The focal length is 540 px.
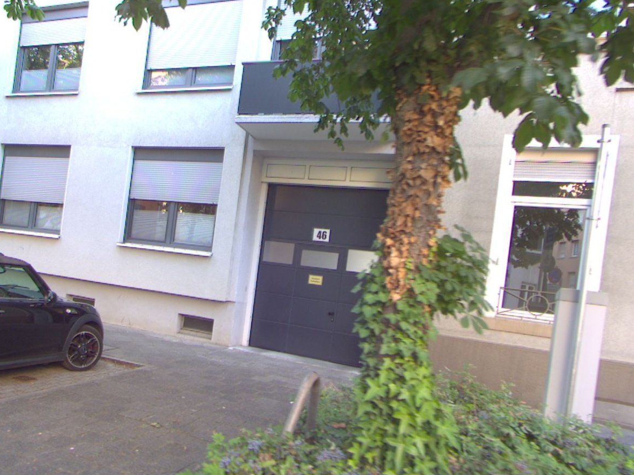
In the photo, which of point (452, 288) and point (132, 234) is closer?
point (452, 288)

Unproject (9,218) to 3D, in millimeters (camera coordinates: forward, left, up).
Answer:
(11680, 7082, 468)

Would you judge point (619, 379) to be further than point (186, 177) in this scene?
No

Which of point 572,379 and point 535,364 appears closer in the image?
point 572,379

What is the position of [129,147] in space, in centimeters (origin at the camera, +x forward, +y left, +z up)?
(1058, 377, 174)

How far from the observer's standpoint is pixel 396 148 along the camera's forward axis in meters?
3.16

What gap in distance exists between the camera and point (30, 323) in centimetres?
575

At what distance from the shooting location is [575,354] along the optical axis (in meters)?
5.48

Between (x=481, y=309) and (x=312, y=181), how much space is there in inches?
281

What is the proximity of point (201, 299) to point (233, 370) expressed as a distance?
2.43m

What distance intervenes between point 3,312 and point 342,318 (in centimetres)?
578

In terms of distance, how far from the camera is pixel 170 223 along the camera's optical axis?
10.2 m

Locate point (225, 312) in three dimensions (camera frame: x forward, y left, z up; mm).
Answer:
(9711, 1686, -1328)

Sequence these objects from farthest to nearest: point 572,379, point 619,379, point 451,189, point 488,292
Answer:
point 619,379 > point 572,379 > point 488,292 > point 451,189

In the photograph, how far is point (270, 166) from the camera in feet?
33.6

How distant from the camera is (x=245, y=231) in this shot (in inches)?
385

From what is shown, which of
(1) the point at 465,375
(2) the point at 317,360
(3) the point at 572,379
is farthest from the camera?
(2) the point at 317,360

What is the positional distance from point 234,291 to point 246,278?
40 cm

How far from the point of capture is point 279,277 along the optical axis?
1007 centimetres

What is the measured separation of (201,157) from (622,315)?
7127 millimetres

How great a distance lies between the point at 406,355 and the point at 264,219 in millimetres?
7663

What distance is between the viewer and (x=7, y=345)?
17.5 ft

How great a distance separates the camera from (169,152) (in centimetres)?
1044
